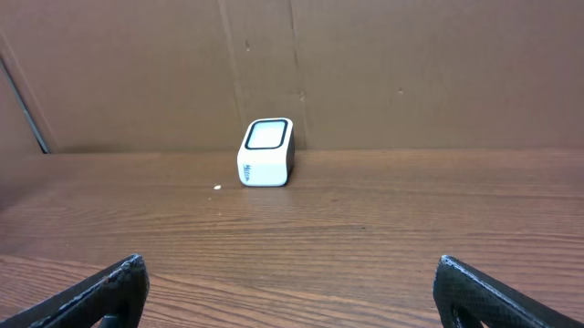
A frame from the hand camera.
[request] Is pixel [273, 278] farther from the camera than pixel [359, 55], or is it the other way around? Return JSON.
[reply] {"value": "pixel [359, 55]"}
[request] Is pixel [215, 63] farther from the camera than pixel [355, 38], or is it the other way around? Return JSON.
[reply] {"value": "pixel [215, 63]"}
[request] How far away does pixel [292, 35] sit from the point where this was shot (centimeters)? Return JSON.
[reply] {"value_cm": 56.9}
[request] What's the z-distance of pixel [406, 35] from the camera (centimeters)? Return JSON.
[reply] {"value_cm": 51.5}
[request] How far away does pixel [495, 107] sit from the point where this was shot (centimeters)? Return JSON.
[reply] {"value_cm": 52.4}
